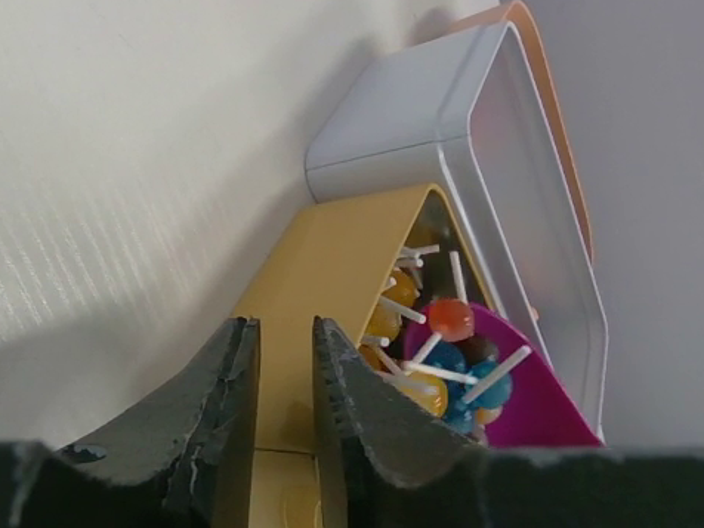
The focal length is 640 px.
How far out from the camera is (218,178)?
19.8cm

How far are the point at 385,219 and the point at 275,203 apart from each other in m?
0.04

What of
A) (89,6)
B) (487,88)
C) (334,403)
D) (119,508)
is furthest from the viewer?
(487,88)

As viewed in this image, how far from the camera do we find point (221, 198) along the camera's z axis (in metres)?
0.20

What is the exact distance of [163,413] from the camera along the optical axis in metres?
0.09

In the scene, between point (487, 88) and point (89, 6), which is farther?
point (487, 88)

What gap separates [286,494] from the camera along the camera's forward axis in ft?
0.52

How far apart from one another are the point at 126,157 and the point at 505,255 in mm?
139

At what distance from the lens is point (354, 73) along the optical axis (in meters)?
0.28

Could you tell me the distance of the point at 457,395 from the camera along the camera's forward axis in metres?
0.23

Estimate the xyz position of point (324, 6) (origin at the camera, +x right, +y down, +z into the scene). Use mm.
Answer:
(-12, -107, 265)

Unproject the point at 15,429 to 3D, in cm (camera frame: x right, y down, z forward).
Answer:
(-7.3, 3.6, 13.2)

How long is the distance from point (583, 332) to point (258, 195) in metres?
0.23

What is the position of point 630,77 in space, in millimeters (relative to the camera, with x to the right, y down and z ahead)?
(231, -156, 554)

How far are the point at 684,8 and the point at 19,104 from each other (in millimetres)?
529

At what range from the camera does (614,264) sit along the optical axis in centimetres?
63.2

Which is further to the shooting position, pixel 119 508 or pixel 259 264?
pixel 259 264

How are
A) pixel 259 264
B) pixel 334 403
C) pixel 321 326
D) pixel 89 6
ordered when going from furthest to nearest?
pixel 259 264 > pixel 89 6 > pixel 321 326 > pixel 334 403

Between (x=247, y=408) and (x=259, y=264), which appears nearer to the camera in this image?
(x=247, y=408)

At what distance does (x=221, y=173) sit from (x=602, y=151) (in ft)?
1.56

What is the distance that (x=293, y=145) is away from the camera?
23.7cm

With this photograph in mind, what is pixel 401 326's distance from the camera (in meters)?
0.24

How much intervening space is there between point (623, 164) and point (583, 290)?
0.27 metres
